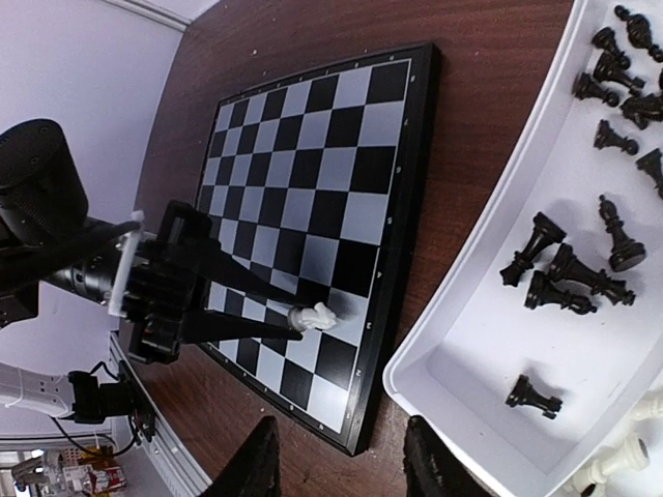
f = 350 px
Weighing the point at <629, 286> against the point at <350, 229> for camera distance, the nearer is the point at <629, 286>.
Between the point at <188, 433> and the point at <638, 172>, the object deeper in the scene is the point at <188, 433>.
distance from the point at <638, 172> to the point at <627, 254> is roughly 4.5 cm
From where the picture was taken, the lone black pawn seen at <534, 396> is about 14.2 cm away.
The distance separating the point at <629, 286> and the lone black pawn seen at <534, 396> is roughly 7.1 cm.
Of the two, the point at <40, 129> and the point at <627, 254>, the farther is the point at <40, 129>.
